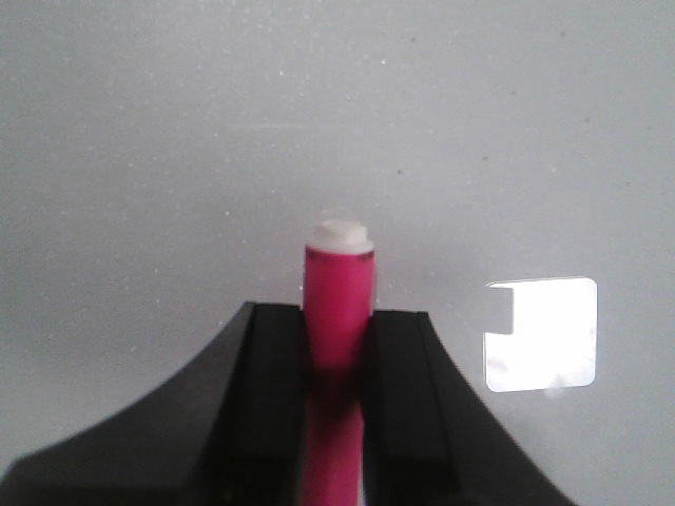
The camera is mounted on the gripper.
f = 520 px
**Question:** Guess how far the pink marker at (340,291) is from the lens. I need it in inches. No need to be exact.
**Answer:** 4 inches

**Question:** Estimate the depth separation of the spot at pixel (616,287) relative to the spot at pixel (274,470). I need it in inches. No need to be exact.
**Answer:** 4 inches

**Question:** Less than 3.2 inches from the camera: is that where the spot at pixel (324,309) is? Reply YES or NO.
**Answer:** NO

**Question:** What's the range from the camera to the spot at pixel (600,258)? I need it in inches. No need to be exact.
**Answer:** 6 inches

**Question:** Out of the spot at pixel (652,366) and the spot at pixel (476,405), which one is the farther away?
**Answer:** the spot at pixel (652,366)

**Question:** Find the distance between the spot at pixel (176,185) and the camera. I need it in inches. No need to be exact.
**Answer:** 6 inches

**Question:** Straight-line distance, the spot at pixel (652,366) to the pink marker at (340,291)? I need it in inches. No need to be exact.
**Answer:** 5 inches

